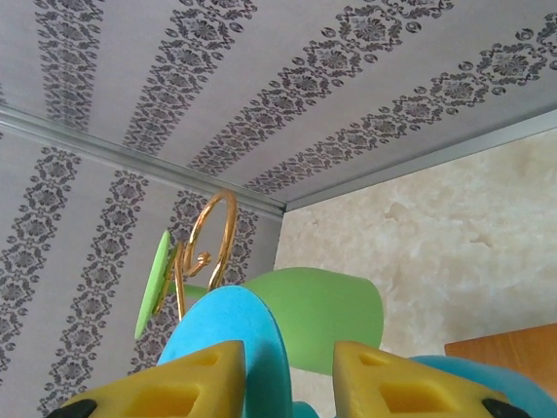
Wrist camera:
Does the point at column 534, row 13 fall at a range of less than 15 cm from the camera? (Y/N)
N
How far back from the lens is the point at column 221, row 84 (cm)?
~51.4 cm
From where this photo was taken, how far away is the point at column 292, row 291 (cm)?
~27.5 cm
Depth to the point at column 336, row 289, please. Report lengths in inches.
~11.2 in
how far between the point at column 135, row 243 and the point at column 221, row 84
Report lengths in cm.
~43.2 cm
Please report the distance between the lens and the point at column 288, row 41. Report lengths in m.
~0.412 m
